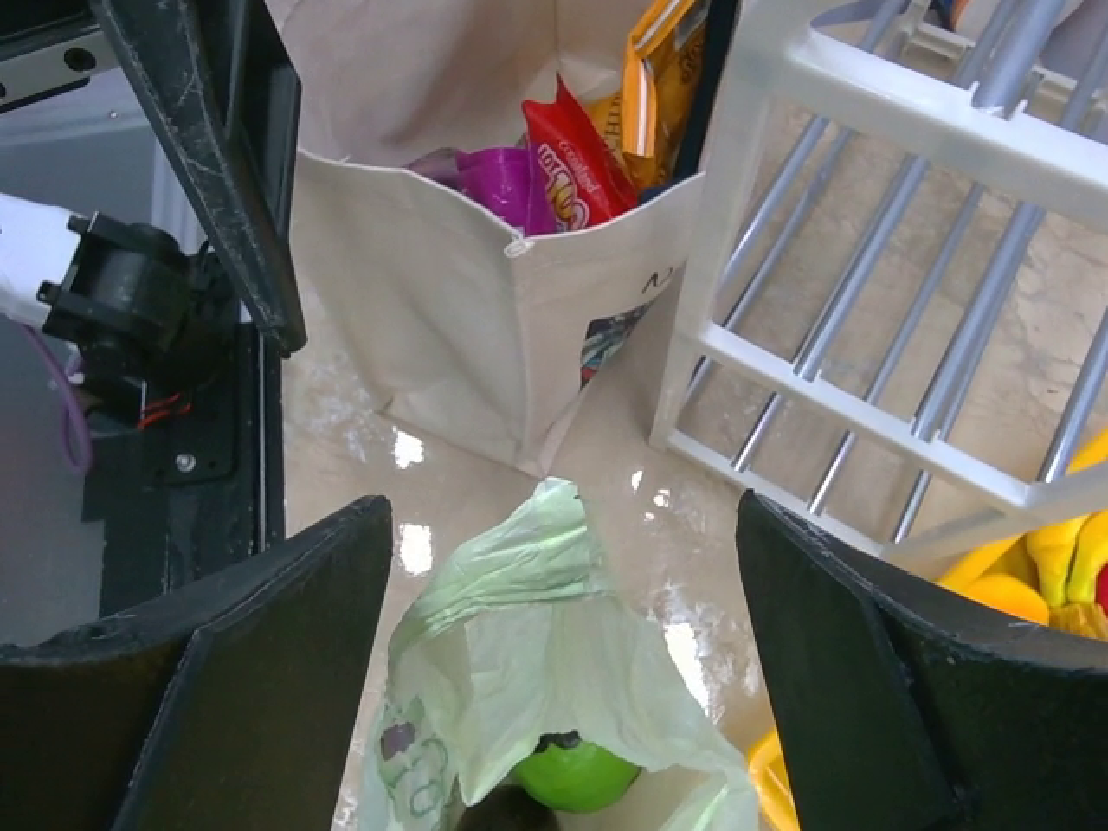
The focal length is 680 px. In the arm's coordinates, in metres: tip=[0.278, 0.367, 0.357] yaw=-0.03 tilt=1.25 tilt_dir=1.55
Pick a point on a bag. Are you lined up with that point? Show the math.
Bag: pixel (506, 682)
Where the gripper would land, going straight down: (561, 508)
Gap right in the picture ≈ -0.021 m
Gap up in the picture ≈ -0.035 m
Picture right, in the arm's axes = (cos(yaw), sin(yaw)) = (cos(-0.03), sin(-0.03)) = (1.000, -0.030)
Picture up, in the arm's axes = (-sin(yaw), cos(yaw)) = (0.030, 1.000)
Move = gap right × picture right + gap up × picture up = -0.021 × (1.000, -0.030) + (-0.035) × (0.030, 1.000) = (-0.022, -0.034) m
Target = tip + move = (0.278, 0.367) + (-0.022, -0.034) = (0.256, 0.333) m
Distance to move = √((-0.022)² + (-0.034)²) = 0.040 m
Lined up (within 0.02 m)? 0.040 ≥ 0.02, so no
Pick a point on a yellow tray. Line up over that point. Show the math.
Yellow tray: pixel (1006, 554)
Where the gripper would land, going straight down: (561, 508)
Gap right in the picture ≈ 0.285 m
Gap up in the picture ≈ 0.047 m (measured parallel to the ground, though from here the point appears below the landing spot)
Picture right, in the arm's axes = (cos(yaw), sin(yaw)) = (cos(-0.03), sin(-0.03)) = (1.000, -0.030)
Picture up, in the arm's axes = (-sin(yaw), cos(yaw)) = (0.030, 1.000)
Move = gap right × picture right + gap up × picture up = 0.285 × (1.000, -0.030) + 0.047 × (0.030, 1.000) = (0.286, 0.038) m
Target = tip + move = (0.278, 0.367) + (0.286, 0.038) = (0.564, 0.405) m
Distance to move = √(0.286² + 0.038²) = 0.289 m
Already lined up (within 0.02 m)? 0.289 ≥ 0.02, so no
